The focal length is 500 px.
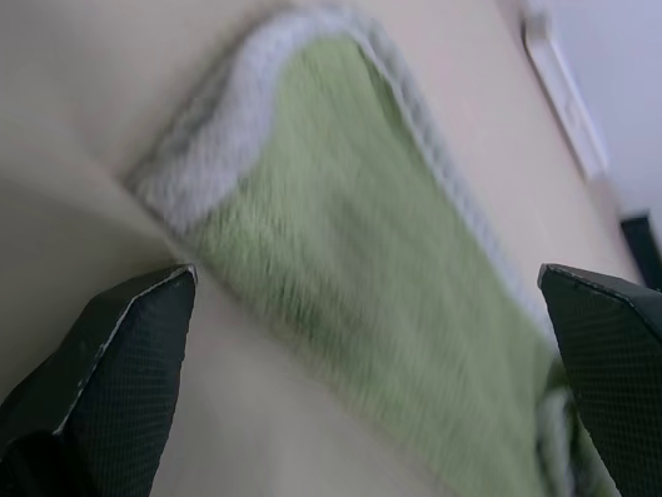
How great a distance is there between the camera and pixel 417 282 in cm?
16.5

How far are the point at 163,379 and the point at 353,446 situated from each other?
5.9 centimetres

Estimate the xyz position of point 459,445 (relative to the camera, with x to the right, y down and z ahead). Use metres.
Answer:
(0.042, 0.063, 0.160)

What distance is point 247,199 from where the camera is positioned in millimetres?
107

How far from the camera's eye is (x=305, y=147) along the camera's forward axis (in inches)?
5.12

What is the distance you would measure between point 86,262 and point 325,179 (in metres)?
0.069

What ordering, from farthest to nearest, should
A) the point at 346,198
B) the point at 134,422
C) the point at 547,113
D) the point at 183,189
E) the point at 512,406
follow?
the point at 547,113
the point at 512,406
the point at 346,198
the point at 183,189
the point at 134,422

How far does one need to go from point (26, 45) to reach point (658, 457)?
0.375 ft

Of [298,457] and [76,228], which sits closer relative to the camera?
[76,228]

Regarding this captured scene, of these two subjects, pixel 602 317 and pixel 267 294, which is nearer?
pixel 602 317

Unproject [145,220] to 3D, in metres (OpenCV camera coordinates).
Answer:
(-0.034, -0.005, 0.091)

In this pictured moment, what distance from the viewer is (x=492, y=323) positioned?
205 mm

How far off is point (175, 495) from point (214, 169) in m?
0.061

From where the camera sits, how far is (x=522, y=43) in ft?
1.624

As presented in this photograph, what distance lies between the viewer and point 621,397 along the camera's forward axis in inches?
2.87

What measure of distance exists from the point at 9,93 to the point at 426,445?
13.3 centimetres

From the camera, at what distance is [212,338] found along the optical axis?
9.7cm

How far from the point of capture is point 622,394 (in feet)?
0.239

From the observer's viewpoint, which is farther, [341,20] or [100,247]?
[341,20]

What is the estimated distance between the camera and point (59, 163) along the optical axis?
0.081 m

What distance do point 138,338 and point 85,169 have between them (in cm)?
3.3

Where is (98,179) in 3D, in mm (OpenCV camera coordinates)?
(-41, -12, 85)

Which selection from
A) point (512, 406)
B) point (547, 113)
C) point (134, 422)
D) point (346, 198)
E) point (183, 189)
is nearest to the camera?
point (134, 422)
